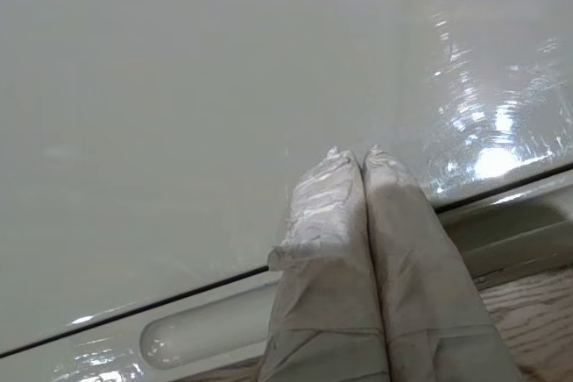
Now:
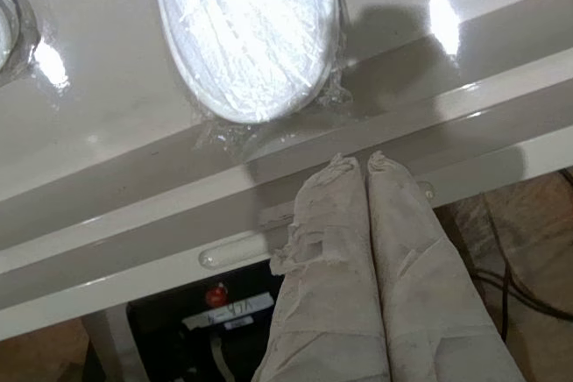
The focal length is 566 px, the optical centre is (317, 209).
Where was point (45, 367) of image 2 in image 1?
out of view
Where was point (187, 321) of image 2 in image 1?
out of view
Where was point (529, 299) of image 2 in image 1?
out of view
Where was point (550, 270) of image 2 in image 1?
out of view
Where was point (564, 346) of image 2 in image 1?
out of view
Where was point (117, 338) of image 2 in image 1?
out of view
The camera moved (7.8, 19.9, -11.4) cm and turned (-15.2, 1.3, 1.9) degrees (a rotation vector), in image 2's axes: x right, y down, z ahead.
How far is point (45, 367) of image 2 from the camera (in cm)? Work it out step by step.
Match in image 1: out of view, so can't triangulate
Depth ≈ 114.5 cm
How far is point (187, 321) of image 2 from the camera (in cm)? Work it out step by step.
Match in image 1: out of view, so can't triangulate
Depth ≈ 75.0 cm
